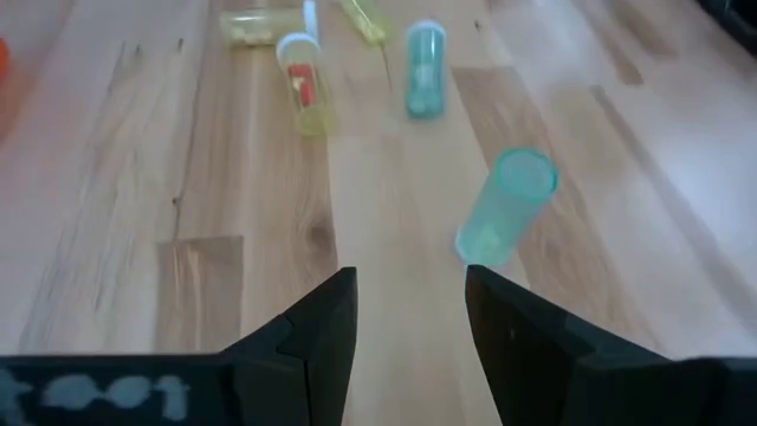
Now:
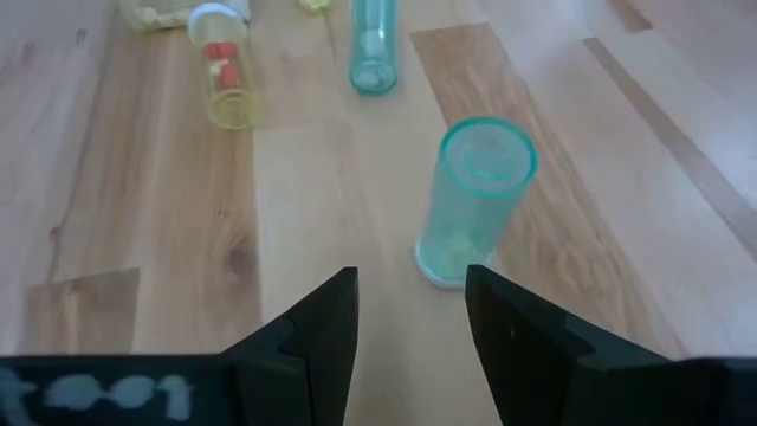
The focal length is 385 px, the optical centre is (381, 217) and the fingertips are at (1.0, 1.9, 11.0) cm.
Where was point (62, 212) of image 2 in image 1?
[179, 186]
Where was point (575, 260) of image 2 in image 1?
[574, 257]
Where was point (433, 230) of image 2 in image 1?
[475, 226]
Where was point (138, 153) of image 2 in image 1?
[236, 146]
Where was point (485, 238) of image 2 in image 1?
[511, 235]
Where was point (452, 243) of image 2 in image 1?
[486, 237]
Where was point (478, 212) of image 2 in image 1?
[514, 212]
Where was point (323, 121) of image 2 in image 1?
[381, 135]
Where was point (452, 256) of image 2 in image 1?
[485, 247]
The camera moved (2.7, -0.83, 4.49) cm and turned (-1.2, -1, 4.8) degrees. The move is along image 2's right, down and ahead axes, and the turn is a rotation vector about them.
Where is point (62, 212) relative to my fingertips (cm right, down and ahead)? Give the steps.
In image 1: (179, 186)
Lens distortion: small
Without the rotation = (179, 186) rotated by (1.2, 1, -4.8) degrees = (185, 195)
Parallax in x = 185 − 62 = 123 px
Pixels from centre = 185 − 381 = -196 px
Depth = (focal length × move right − pixels from centre × move ahead) ÷ parallax = (385 × 2.7 − (-196) × 4.49) ÷ 123 = (1039.5 − (-880.04)) ÷ 123 = 1919.54 ÷ 123 = 15.6 cm
Right of the camera ≈ -13.1 cm
Down from the camera ≈ -0.2 cm
From the fingertips = (right, down, depth) − fingertips = (-13.1, -0.2, 15.6) − (1.0, 1.9, 11.0) = (-14.1, -2.1, 4.6) cm
Would the fingertips close on that exact spot? no
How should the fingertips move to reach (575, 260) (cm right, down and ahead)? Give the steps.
In image 1: (574, 257)
Lens distortion: small
Without the rotation = (574, 257) rotated by (1.2, 1, -4.8) degrees = (585, 233)
Parallax in y = 233 − 260 = -27 px
Pixels from centre = 233 − 217 = 16 px
Depth = (focal length × move down − pixels from centre × move ahead) ÷ parallax = (385 × (-0.83) − 16 × 4.49) ÷ (-27) = (-319.55 − 71.84) ÷ (-27) = -391.39 ÷ (-27) = 14.5 cm
Right of the camera = (x − centre x) × depth ÷ focal length = (575 − 381) × 14.5 ÷ 385 = 7.3 cm
Down from the camera = (y − centre y) × depth ÷ focal length = (260 − 217) × 14.5 ÷ 385 = 1.6 cm
From the fingertips = (right, down, depth) − fingertips = (7.3, 1.6, 14.5) − (1.0, 1.9, 11.0) = (6.3, -0.3, 3.5) cm
Would the fingertips close on that exact spot? no
